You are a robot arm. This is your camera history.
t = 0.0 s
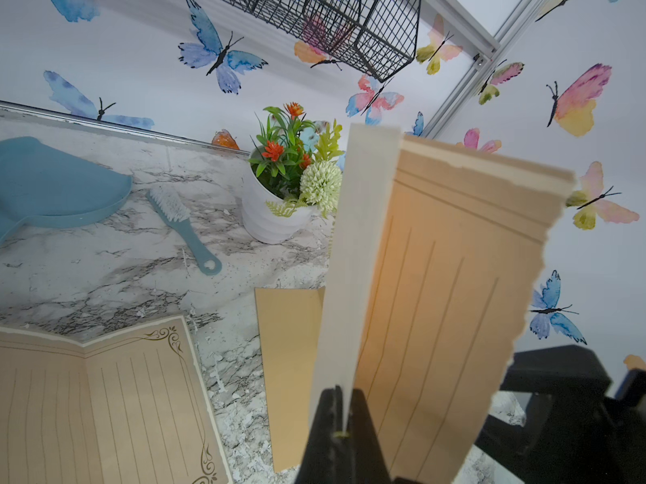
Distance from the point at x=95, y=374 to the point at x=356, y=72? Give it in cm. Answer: 63.0
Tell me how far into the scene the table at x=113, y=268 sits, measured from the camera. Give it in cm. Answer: 35.1
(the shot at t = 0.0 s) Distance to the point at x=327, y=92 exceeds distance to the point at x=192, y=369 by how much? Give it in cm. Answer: 27.1
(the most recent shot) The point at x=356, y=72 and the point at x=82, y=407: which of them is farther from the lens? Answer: point at x=356, y=72
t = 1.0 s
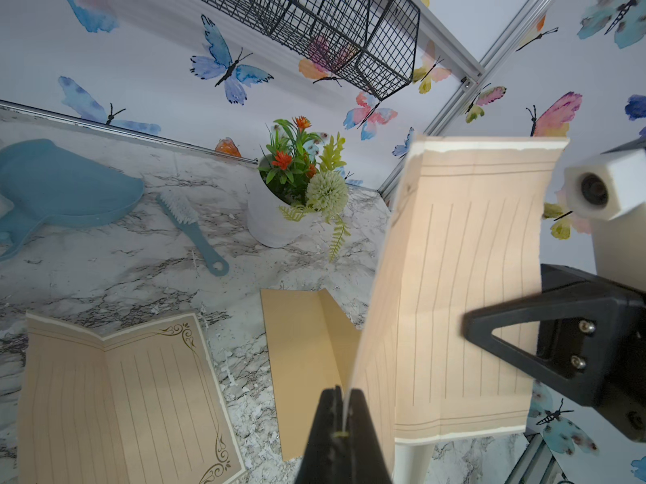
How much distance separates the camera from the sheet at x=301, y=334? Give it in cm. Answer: 43.7
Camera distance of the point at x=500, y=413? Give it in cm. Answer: 16.6
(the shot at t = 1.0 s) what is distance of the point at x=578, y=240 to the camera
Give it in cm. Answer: 55.4
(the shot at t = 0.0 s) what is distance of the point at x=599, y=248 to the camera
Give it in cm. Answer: 50.5
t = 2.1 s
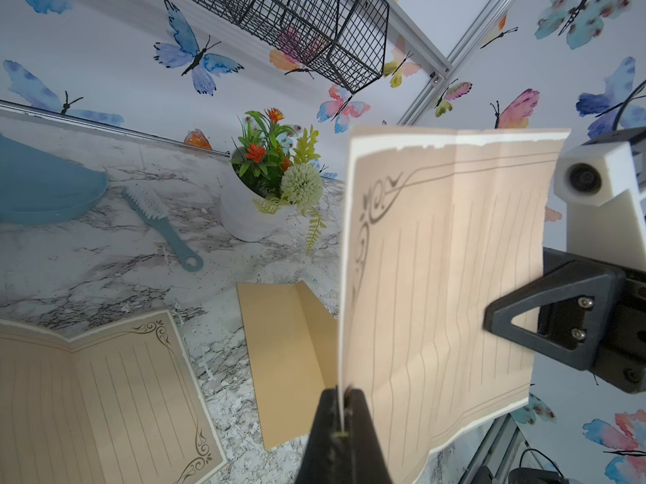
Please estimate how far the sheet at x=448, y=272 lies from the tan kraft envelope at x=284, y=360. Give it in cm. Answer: 33.5
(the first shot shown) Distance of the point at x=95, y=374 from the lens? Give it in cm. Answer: 28.5
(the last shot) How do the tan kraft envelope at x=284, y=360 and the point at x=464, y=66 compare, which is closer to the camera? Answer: tan kraft envelope at x=284, y=360
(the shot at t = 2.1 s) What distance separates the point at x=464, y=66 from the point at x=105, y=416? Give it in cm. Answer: 95.1
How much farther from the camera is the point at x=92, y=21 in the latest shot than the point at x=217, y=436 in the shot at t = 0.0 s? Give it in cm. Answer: 10.3
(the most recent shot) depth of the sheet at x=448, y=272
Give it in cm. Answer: 14.1
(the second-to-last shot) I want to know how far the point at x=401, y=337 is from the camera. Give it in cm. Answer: 15.7
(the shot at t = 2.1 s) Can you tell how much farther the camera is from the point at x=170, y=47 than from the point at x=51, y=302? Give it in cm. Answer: 15.5
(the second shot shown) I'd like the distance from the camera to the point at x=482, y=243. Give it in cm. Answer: 14.9
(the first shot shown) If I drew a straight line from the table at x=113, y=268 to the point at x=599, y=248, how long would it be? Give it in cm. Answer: 81.9
